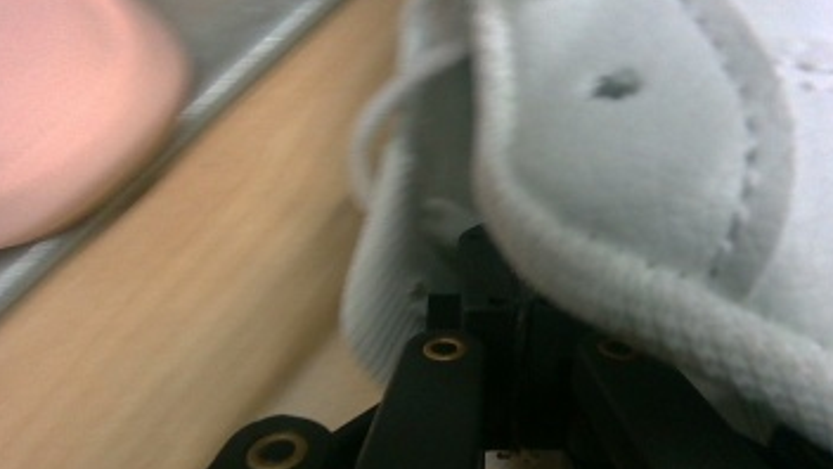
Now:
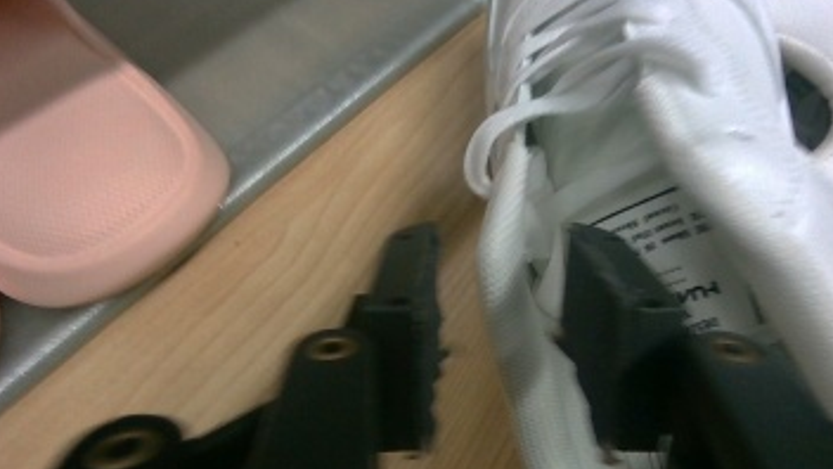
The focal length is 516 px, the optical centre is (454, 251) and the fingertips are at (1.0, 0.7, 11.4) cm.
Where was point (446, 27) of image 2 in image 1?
out of view
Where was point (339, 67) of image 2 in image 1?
out of view
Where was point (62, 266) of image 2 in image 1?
out of view
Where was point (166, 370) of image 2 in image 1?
[125, 327]
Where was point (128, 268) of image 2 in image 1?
[57, 198]
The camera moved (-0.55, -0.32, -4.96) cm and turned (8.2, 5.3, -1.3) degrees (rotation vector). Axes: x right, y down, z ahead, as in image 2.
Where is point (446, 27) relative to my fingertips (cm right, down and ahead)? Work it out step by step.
In image 1: out of view, so can't triangulate
Estimated depth ≈ 27.3 cm
Right of the camera = (x − centre x) × depth / focal length = (446 − 454) × 27.3 / 516 = -0.4 cm
Down from the camera = (y − centre y) × depth / focal length = (27 − 251) × 27.3 / 516 = -11.9 cm
From the fingertips = (right, down, depth) − fingertips = (-0.4, -11.9, 27.3) − (1.0, 0.7, 11.4) = (-1.4, -12.6, 15.9) cm
Between the fingers? no
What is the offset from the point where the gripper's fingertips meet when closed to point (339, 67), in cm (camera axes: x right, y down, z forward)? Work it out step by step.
In image 1: out of view, so can't triangulate
Estimated depth ≈ 25.5 cm
Right of the camera = (x − centre x) × depth / focal length = (339 − 454) × 25.5 / 516 = -5.7 cm
Down from the camera = (y − centre y) × depth / focal length = (67 − 251) × 25.5 / 516 = -9.1 cm
From the fingertips = (right, down, depth) − fingertips = (-5.7, -9.1, 25.5) − (1.0, 0.7, 11.4) = (-6.7, -9.8, 14.1) cm
Between the fingers? no
